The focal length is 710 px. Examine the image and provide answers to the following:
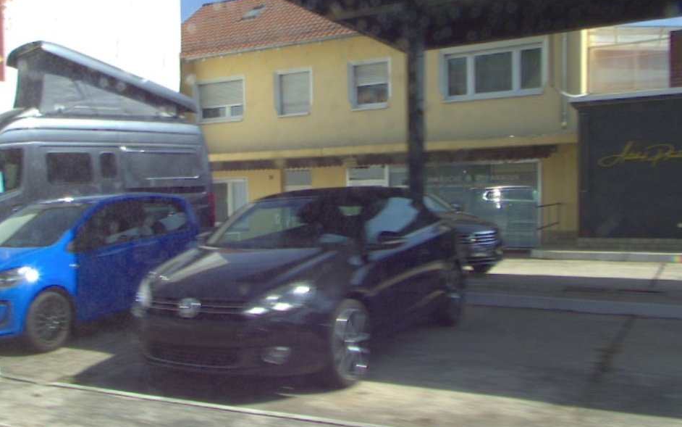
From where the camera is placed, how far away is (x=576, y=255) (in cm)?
1456

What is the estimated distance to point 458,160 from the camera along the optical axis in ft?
61.7

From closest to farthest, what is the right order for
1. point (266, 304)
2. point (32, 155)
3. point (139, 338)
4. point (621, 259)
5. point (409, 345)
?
point (139, 338)
point (266, 304)
point (409, 345)
point (32, 155)
point (621, 259)

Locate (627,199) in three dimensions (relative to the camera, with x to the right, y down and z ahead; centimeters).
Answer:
(544, -25, 1495)

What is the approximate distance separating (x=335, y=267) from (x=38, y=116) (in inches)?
269

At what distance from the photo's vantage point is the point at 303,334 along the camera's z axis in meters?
6.00

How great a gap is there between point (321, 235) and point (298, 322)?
77cm

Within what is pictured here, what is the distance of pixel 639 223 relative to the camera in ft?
48.9

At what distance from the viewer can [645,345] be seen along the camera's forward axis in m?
6.84

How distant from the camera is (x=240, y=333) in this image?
5055 millimetres

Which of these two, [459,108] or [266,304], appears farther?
[459,108]

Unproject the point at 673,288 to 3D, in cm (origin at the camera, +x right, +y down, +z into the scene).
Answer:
(441, 99, 1053)

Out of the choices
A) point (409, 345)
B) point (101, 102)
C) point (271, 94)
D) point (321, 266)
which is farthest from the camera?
point (271, 94)

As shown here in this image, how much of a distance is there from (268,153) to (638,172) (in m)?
9.86

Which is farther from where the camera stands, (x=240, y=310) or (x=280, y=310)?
(x=280, y=310)

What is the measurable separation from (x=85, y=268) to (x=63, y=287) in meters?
0.38

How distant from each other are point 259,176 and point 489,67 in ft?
24.2

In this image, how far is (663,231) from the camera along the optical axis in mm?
14745

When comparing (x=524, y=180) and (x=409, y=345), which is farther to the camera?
(x=524, y=180)

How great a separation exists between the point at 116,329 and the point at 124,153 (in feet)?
23.7

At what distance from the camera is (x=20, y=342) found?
6.97 metres

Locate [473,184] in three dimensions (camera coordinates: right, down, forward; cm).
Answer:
(342, -72, 1971)

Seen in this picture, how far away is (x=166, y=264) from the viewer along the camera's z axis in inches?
212
